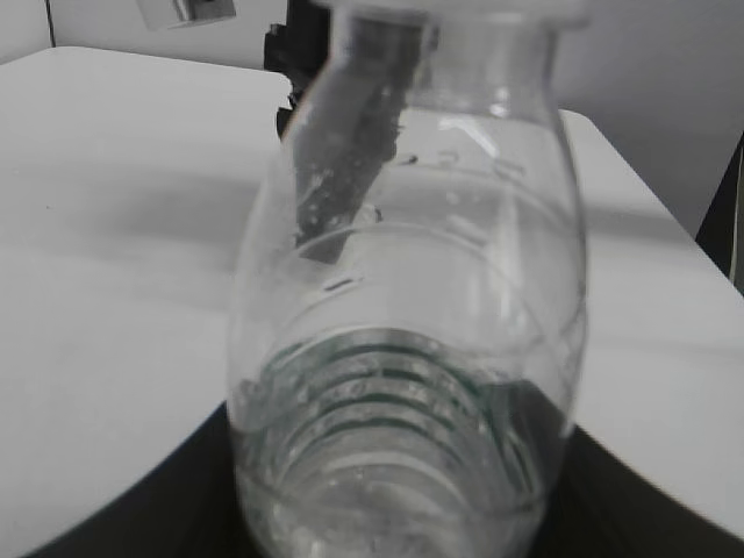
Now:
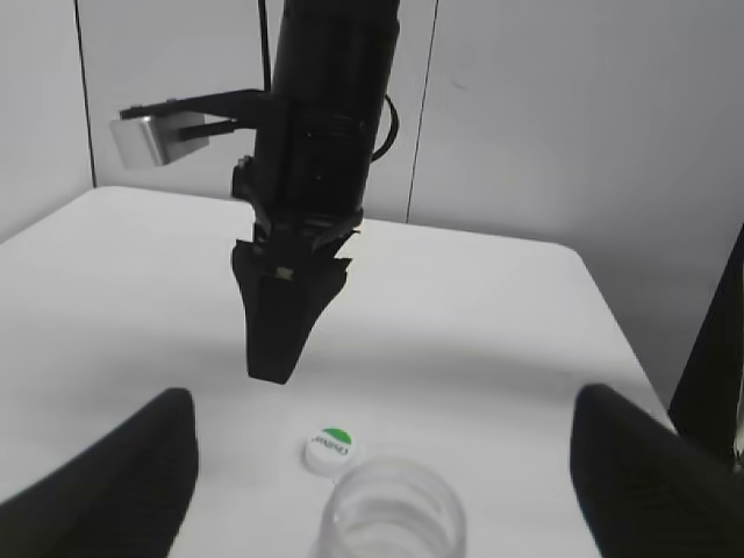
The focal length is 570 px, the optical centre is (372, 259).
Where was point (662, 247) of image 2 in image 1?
[679, 118]
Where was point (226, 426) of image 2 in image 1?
[205, 247]
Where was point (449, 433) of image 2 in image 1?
[461, 259]
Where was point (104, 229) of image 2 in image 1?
[64, 80]
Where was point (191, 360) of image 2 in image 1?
[164, 191]
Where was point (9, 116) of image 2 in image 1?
out of view
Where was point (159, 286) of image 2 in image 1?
[127, 128]
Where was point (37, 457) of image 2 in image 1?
out of view
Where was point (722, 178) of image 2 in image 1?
out of view
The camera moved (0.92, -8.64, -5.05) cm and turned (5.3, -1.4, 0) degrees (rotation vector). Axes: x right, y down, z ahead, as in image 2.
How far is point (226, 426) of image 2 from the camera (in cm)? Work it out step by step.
In image 1: (205, 247)
Lens distortion: small
With the camera's turn undone = (205, 247) rotated by (-5.3, 1.4, 0) degrees = (220, 300)
Shift in y = 300 - 426 = -126 px
Pixels from centre = 300 - 259 = 41 px
Depth = (focal length × move down - pixels from centre × move ahead) / shift = (570 × (-8.64) - 41 × (-5.05)) / (-126) = (-4924.8 - (-207.05)) / (-126) = -4717.75 / (-126) = 37.4 cm
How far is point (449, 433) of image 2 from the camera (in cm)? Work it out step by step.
In image 1: (461, 259)
Lens distortion: small
With the camera's turn undone = (461, 259) rotated by (-5.3, 1.4, 0) degrees = (476, 312)
Shift in y = 312 - 433 = -121 px
Pixels from centre = 312 - 259 = 53 px
Depth = (focal length × move down - pixels from centre × move ahead) / shift = (570 × (-8.64) - 53 × (-5.05)) / (-121) = (-4924.8 - (-267.65)) / (-121) = -4657.15 / (-121) = 38.5 cm
